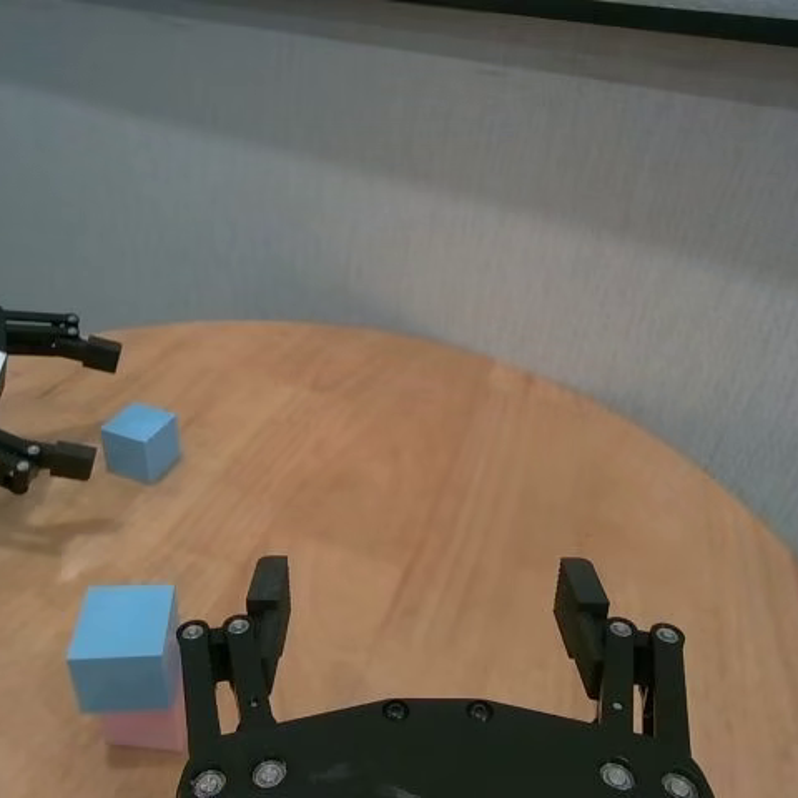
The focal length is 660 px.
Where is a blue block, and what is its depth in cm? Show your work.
Pixel: (123, 660)
Edge pixels: (120, 585), (125, 709)
Span in pixels = √((125 - 120)² + (709 - 585)²) = 124 px
Actual span ≈ 4.1 cm
Depth = focal length × actual span / span in pixels = 660 × 4.1 / 124 = 21.8 cm
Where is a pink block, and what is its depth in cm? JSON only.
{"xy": [157, 730], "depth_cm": 23.4}
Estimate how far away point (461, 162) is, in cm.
47.1
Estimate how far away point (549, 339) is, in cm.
49.1
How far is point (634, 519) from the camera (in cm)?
37.2
